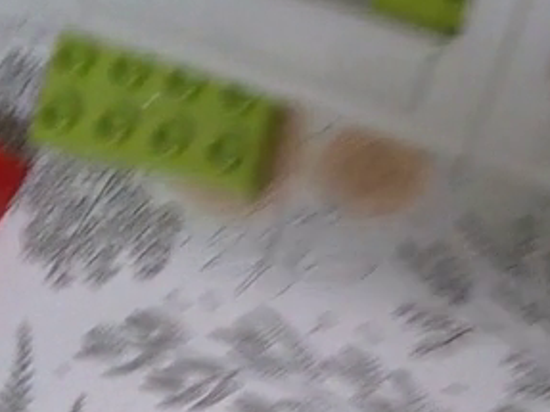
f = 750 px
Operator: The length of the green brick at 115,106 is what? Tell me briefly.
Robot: End to end, the green brick at 115,106 spans about 66 millimetres.
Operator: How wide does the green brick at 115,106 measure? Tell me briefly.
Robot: The green brick at 115,106 is roughly 29 millimetres across.
